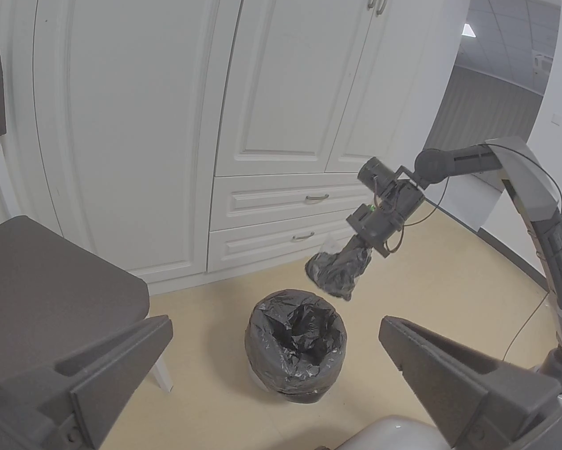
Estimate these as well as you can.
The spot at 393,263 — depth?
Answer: 121.6cm
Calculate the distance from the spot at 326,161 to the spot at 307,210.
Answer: 20.2cm
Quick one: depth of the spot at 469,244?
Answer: 164.4cm
